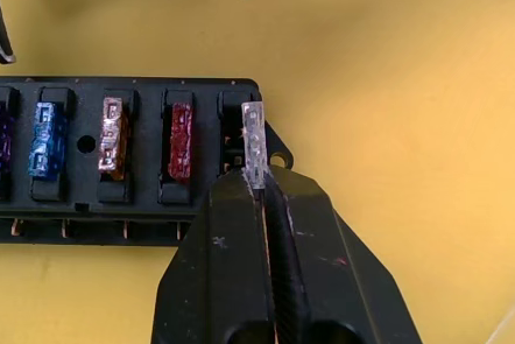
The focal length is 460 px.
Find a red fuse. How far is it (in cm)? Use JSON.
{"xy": [181, 144], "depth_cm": 11.4}
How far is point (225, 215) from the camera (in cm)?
7.2
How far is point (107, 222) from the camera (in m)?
0.126
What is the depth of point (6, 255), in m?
0.136
